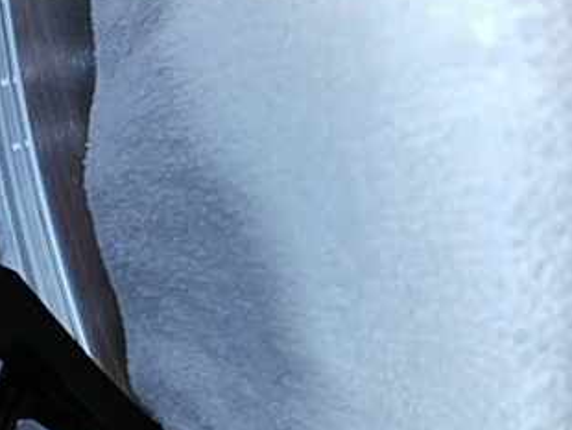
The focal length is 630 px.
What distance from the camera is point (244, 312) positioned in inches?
4.11

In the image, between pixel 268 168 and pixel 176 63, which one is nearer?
pixel 268 168

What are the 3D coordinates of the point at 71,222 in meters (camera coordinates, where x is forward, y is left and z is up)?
(0.222, 0.079, -0.002)

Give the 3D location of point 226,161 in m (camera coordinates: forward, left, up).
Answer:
(0.102, 0.010, 0.009)

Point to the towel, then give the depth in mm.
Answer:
(377, 178), 72 mm

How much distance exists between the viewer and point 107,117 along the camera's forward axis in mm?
143

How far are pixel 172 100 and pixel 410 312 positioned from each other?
0.07m

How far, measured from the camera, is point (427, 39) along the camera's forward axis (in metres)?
0.06

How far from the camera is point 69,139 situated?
20.9 cm

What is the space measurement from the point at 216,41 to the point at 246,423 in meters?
0.07

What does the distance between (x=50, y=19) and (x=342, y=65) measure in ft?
0.59

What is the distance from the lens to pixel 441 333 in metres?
0.07

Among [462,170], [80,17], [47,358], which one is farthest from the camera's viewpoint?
[80,17]

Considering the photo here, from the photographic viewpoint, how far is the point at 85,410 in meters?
0.14

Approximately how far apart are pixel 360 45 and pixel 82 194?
155 mm

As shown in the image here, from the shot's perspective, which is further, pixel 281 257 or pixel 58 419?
pixel 58 419

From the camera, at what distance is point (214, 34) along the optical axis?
0.330 ft

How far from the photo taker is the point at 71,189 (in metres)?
0.21
